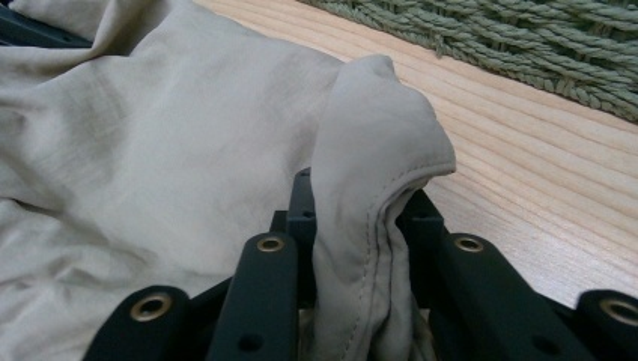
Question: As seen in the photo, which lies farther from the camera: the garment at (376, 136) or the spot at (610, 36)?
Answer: The spot at (610, 36) is more distant.

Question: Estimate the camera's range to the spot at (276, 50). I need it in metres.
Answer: About 0.118 m.

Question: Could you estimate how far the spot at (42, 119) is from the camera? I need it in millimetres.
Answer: The depth is 123 mm.

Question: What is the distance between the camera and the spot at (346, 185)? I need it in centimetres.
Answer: 7.5 cm.

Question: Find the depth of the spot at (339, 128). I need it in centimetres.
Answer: Roughly 8.3 cm.

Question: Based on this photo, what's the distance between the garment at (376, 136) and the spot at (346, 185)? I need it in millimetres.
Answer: That's roughly 14 mm.

